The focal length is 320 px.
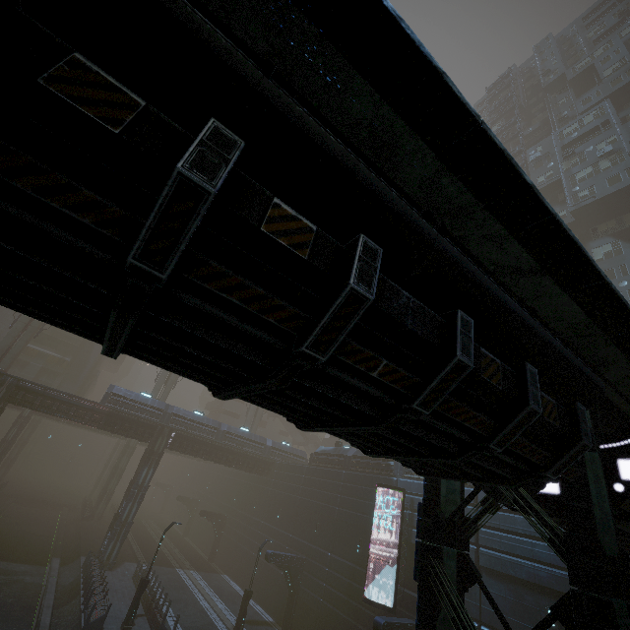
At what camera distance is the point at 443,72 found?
90.1 inches

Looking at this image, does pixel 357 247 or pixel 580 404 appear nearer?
pixel 357 247

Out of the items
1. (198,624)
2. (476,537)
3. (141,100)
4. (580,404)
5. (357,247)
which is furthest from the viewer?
(198,624)

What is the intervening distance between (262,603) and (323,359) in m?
36.7

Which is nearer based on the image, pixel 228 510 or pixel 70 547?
pixel 70 547

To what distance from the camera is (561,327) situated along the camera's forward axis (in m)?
4.46

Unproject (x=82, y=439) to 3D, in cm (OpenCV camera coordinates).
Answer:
(-5400, 2888, 7306)

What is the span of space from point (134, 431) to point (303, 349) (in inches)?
1390

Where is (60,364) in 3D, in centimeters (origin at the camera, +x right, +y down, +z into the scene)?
(-3845, 751, 4759)

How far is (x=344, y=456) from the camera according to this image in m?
29.2

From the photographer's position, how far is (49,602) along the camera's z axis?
804 inches

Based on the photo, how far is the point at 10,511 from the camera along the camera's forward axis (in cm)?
4047

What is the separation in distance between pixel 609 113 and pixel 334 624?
187 ft

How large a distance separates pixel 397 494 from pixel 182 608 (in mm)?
18477

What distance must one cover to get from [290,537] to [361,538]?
9.07m

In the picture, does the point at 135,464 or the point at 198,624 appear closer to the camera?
the point at 198,624

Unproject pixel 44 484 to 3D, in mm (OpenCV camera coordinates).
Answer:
(-49726, 31249, 57969)

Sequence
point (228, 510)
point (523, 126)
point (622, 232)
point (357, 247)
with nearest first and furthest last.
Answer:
point (357, 247) → point (622, 232) → point (228, 510) → point (523, 126)

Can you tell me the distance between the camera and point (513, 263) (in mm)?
3678

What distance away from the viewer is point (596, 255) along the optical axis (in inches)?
1303

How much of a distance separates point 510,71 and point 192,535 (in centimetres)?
9426

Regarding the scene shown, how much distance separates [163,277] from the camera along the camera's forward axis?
2.03m

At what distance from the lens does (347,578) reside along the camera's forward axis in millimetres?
22656
